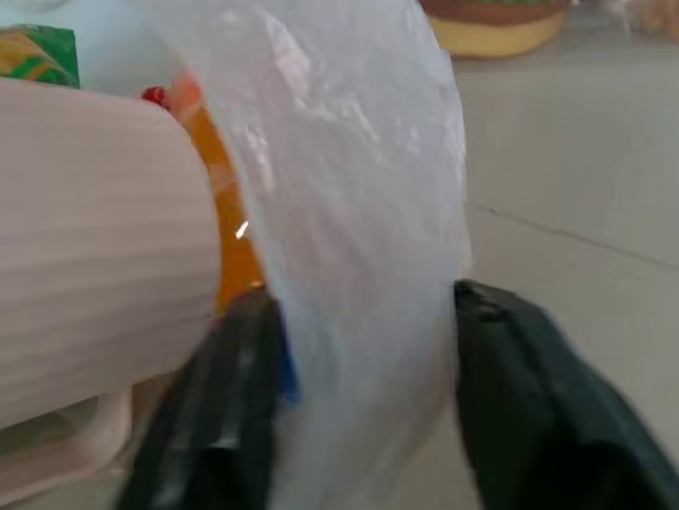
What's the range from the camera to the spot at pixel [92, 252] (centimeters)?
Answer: 9.1
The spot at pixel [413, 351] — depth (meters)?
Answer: 0.082
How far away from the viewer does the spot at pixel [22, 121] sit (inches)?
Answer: 3.6
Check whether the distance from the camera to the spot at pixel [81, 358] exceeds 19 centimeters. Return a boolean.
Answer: False
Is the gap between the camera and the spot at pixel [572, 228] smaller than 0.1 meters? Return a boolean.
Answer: False
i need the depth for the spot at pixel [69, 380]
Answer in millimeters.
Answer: 93
